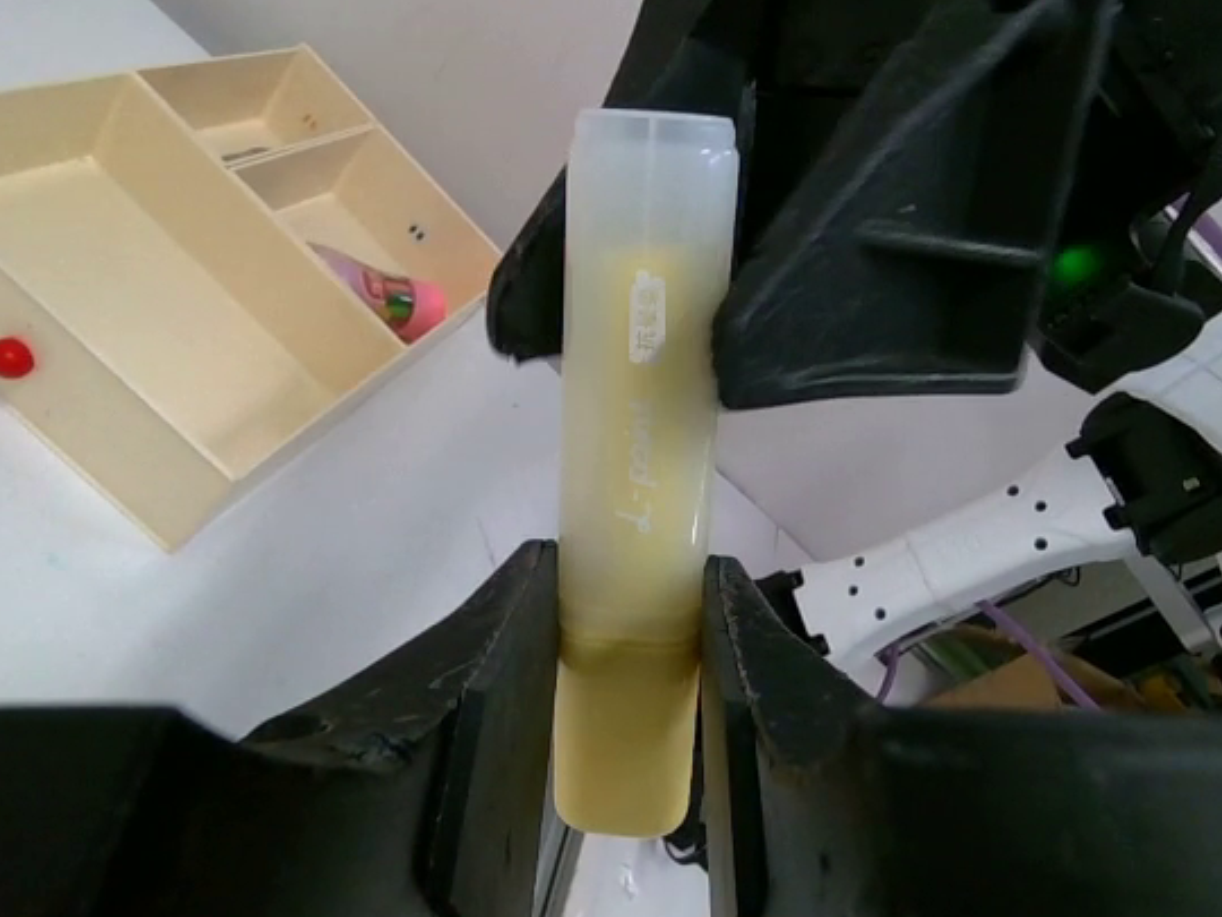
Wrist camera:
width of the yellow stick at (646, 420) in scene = 2 centimetres
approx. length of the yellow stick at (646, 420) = 11 centimetres
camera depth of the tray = 50 centimetres
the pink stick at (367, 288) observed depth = 60 centimetres
